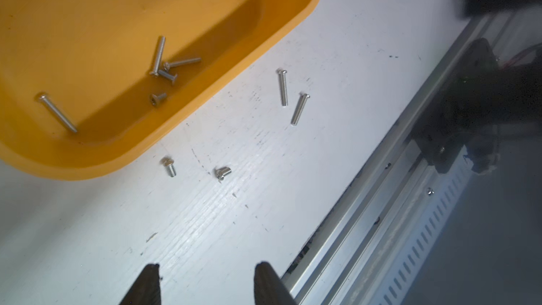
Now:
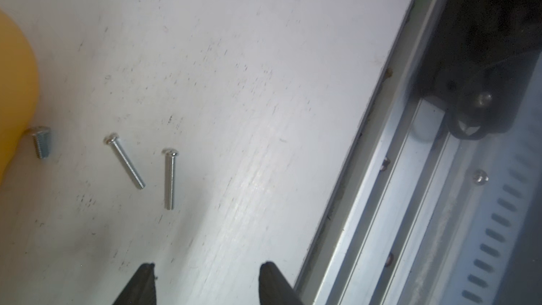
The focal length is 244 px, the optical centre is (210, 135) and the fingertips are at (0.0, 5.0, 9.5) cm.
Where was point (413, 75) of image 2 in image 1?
[411, 127]
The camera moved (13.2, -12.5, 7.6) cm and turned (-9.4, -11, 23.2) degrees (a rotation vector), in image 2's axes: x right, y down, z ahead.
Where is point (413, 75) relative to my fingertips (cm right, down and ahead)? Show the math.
In image 1: (411, 127)
Lens distortion: small
With the camera's turn undone = (411, 127) rotated by (9.4, 11, -23.2) degrees = (484, -31)
Parallax in y = -31 − 75 = -106 px
Pixels from centre = -31 − 135 = -166 px
Depth = (focal length × move down − pixels from centre × move ahead) / parallax = (244 × (-12.5) − (-166) × 7.6) / (-106) = (-3050 − (-1261.6)) / (-106) = -1788.4 / (-106) = 16.9 cm
Right of the camera ≈ 14.1 cm
Down from the camera ≈ -3.9 cm
Offset = (right, down, depth) − fingertips = (14.1, -3.9, 16.9) − (0.0, 5.0, 9.5) = (14.1, -8.9, 7.4) cm
Between the fingers? no
